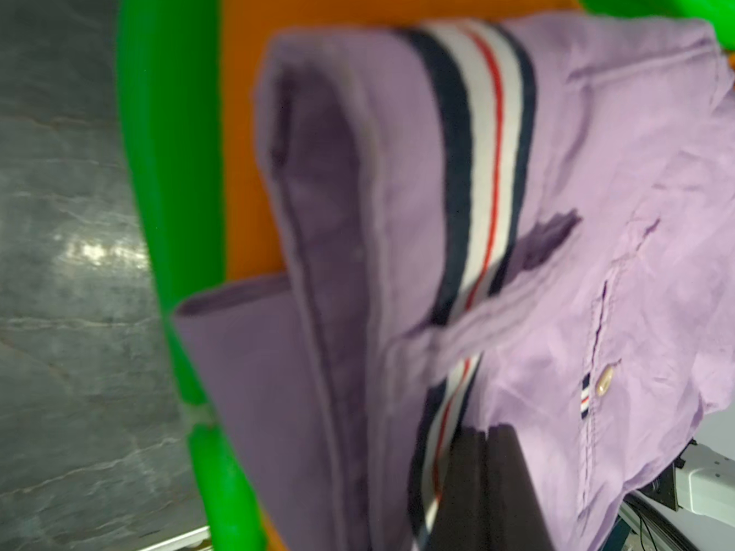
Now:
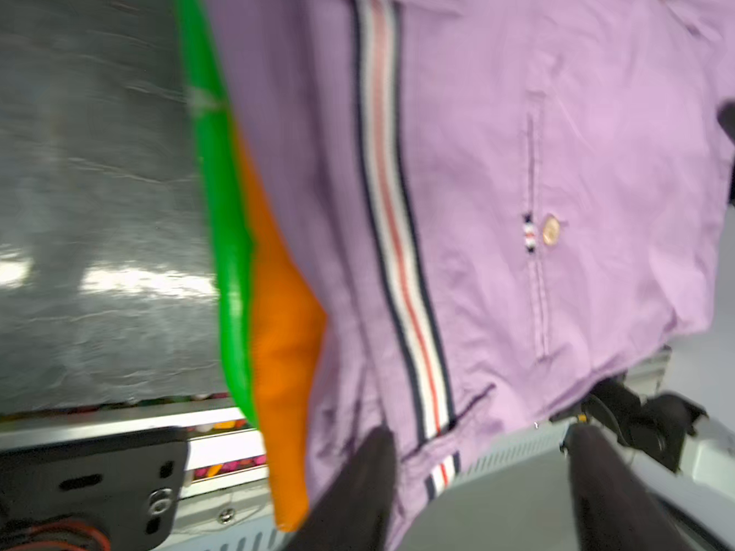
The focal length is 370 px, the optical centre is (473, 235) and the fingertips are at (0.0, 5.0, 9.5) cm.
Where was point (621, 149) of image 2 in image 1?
[686, 267]
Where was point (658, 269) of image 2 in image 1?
[698, 373]
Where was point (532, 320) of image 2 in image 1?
[578, 487]
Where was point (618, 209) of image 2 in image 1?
[671, 330]
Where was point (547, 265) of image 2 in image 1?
[597, 419]
